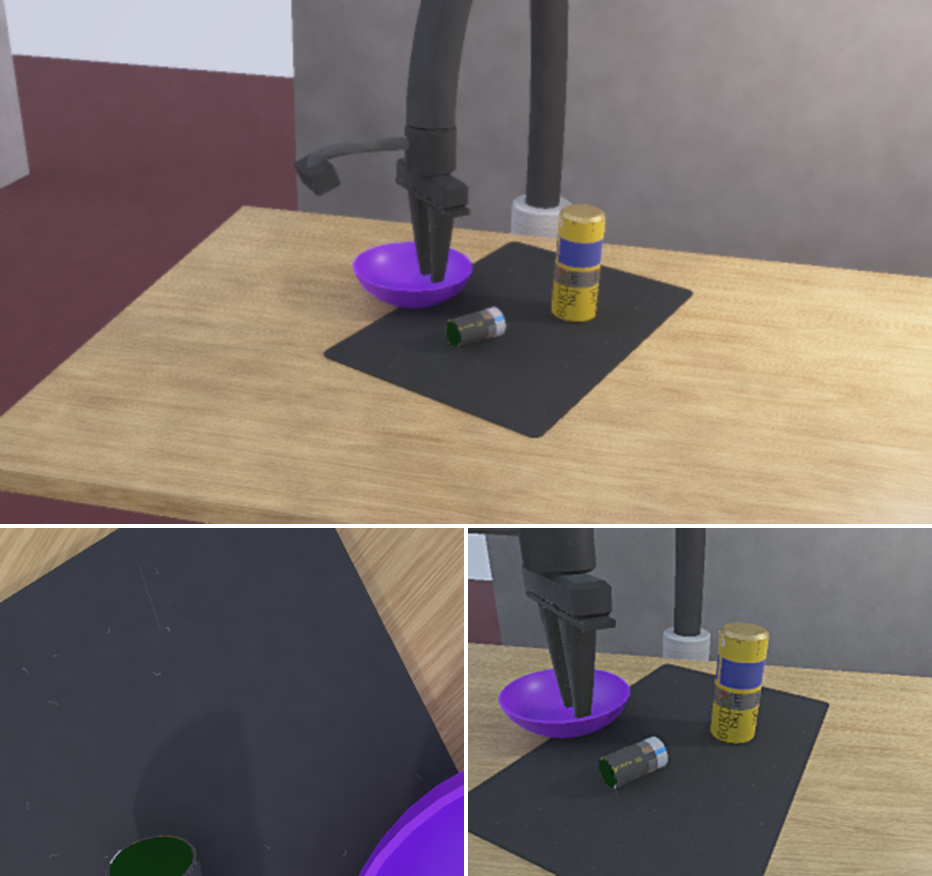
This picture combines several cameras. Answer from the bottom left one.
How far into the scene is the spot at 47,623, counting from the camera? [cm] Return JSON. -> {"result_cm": 20.4}
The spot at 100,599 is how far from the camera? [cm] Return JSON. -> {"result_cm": 20.0}
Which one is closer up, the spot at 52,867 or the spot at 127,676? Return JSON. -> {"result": "spot at 127,676"}
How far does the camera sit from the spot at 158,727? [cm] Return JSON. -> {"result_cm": 21.7}
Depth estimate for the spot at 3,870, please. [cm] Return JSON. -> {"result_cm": 24.3}
